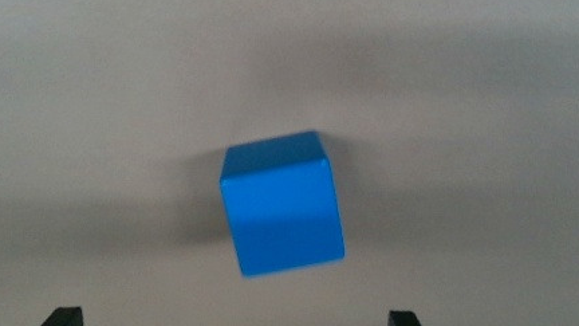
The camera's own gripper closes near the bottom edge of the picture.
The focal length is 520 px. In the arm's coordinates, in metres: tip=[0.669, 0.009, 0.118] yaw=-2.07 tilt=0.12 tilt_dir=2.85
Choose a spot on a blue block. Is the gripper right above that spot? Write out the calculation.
Blue block: at (276, 183)
Spot straight below the gripper: (245, 232)
Offset right in the picture ≈ 0.014 m
Offset up in the picture ≈ 0.022 m
Picture right, in the arm's axes = (cos(yaw), sin(yaw)) = (cos(-2.07), sin(-2.07)) = (-0.479, -0.878)
Picture up, in the arm's axes = (-sin(yaw), cos(yaw)) = (0.878, -0.479)
Move = offset right × picture right + offset up × picture up = 0.014 × (-0.479, -0.878) + 0.022 × (0.878, -0.479) = (0.013, -0.023) m
New position = tip + move = (0.669, 0.009) + (0.013, -0.023) = (0.682, -0.014) m
Length of the move = √(0.013² + (-0.023)²) = 0.026 m
Lined up (within 0.02 m)? 0.026 ≥ 0.02, so no
